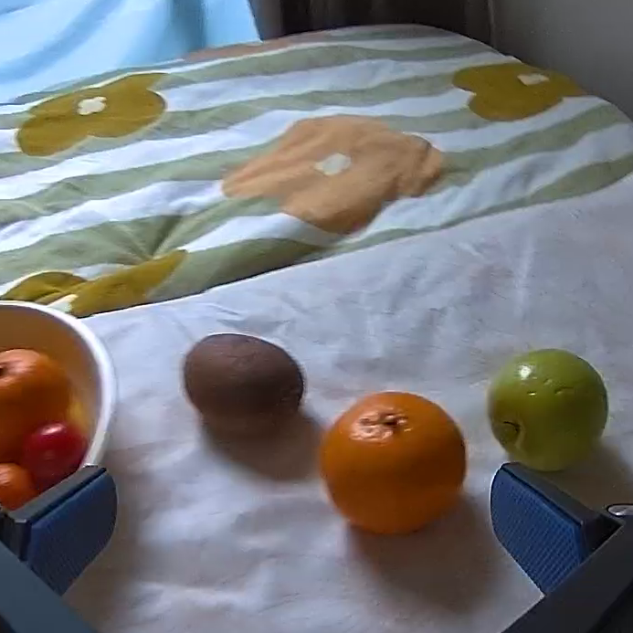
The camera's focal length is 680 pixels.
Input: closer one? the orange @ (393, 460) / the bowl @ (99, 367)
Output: orange
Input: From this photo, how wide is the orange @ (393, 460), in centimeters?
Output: 6.0
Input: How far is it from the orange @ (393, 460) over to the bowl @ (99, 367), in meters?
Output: 0.151
